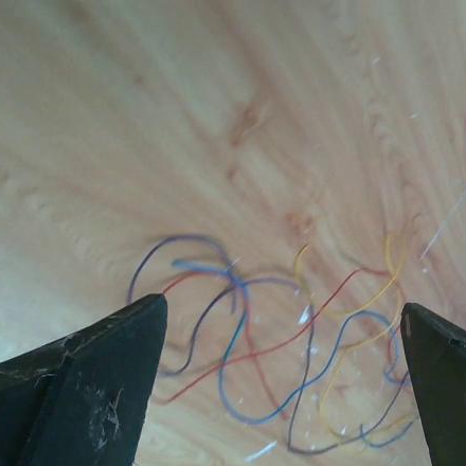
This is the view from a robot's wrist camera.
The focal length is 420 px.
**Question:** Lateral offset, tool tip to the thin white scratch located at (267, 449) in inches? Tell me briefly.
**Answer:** 0.6 inches to the left, approximately.

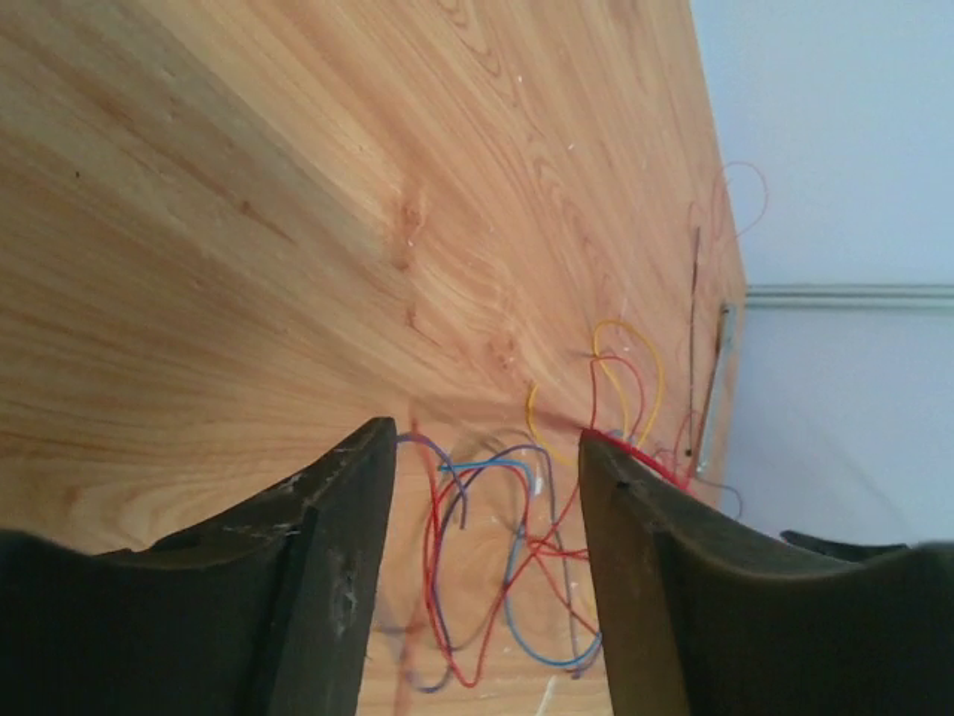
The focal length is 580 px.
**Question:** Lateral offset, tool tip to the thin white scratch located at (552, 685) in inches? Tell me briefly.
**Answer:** 1.6 inches to the right, approximately.

